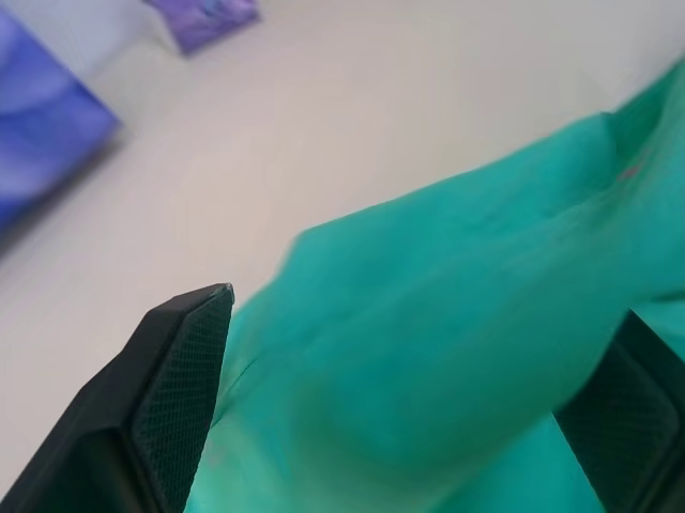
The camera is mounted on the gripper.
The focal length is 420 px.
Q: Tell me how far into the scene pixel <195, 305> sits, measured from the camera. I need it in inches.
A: It's 3.2 in away.
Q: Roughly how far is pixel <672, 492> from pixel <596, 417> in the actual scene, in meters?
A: Close to 0.016 m.
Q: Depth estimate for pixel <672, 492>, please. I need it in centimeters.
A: That's 6.1 cm.
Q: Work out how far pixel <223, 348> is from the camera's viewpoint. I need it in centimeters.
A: Close to 9.8 cm.
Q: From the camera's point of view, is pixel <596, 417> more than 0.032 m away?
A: Yes.
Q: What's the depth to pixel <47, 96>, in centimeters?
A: It's about 35.0 cm away.
